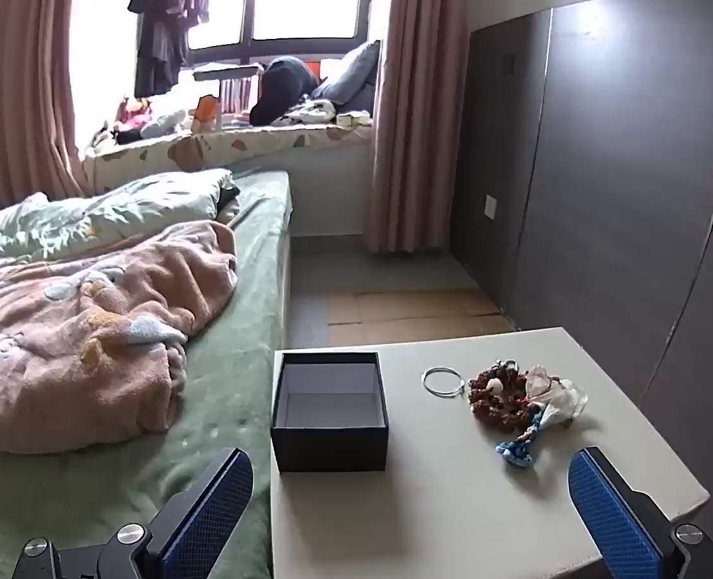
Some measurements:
- Report the depth value at the surface at [311, 322]. A rough figure will do.
- 1.4 m
- does the camera sit more than 0.4 m from the surface at [709, 193]
Write 1 for yes and 0 for no.
- 1
- Let me know the depth of the surface at [552, 339]. A rough figure will do.
- 0.5 m
- How far does the camera sit from the surface at [448, 66]? A rough figure will do.
- 1.6 m
- Camera-to-surface at [455, 88] range? A rough figure will do.
- 1.6 m
